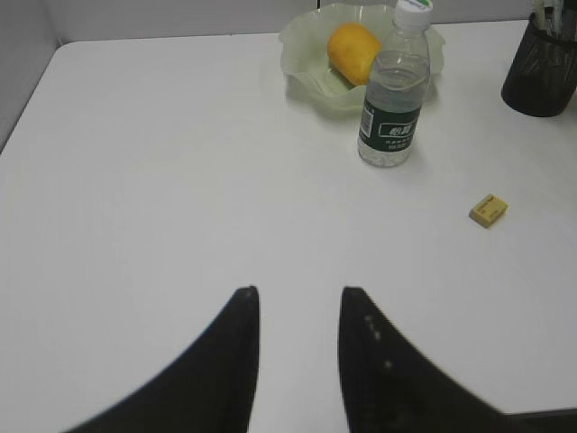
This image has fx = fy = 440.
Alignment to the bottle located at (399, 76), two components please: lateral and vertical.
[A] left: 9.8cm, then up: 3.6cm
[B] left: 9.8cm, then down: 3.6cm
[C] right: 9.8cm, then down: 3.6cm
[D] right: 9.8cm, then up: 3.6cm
D
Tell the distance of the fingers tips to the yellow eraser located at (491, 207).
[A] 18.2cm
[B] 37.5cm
B
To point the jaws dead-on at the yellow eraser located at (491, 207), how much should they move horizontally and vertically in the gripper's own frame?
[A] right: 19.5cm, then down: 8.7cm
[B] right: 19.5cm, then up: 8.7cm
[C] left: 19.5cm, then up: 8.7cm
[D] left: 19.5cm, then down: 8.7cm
A
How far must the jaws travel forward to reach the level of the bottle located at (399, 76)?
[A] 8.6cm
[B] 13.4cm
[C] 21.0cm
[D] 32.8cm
D
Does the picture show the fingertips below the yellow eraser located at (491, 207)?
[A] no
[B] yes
B
